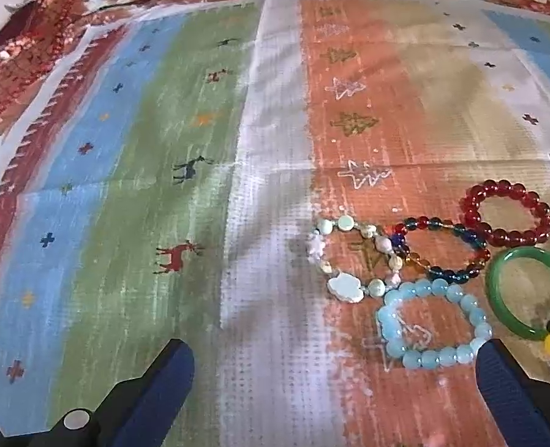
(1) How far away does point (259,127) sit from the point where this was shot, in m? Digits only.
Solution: 0.342
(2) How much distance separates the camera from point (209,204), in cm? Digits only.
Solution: 28.6
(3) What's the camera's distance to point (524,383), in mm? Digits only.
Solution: 72
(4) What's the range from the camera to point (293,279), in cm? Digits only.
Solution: 23.9
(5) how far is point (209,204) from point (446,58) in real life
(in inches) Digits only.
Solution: 13.3
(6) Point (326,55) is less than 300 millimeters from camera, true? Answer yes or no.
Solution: No.
